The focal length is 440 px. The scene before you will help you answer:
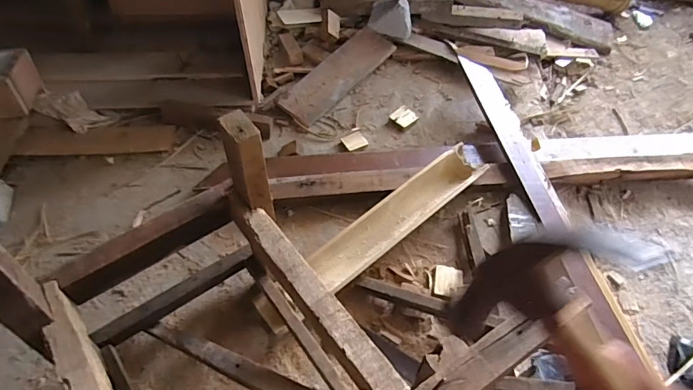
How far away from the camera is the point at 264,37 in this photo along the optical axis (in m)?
1.379

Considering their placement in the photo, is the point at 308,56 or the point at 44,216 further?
the point at 308,56

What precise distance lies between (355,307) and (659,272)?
2.226 ft

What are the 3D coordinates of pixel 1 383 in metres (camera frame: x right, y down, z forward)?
(-0.612, 0.334, 0.784)

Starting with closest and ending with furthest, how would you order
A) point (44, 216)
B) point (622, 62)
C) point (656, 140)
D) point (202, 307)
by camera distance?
point (202, 307)
point (44, 216)
point (656, 140)
point (622, 62)

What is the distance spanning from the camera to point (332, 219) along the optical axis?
100.3cm

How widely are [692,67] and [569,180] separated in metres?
0.766

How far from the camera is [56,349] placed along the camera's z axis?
52.9 cm

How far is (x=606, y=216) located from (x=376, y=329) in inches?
25.51

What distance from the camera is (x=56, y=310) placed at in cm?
56.1

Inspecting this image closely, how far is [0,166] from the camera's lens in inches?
40.80

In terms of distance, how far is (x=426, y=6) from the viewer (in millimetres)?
1385

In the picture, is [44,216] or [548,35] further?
[548,35]

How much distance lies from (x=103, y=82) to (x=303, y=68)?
559 mm

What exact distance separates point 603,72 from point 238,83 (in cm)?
112.9

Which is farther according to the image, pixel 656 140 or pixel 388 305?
pixel 656 140

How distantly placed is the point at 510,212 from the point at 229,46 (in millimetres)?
912

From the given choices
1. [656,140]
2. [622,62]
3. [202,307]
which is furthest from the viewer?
[622,62]

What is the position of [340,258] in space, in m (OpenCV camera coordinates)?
(-0.013, 0.133, 0.918)

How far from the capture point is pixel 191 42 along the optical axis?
1.302 metres

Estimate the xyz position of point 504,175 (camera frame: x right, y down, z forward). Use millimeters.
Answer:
(371, -46, 1039)

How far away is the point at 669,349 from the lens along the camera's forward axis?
33.78 inches

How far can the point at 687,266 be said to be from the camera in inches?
38.45
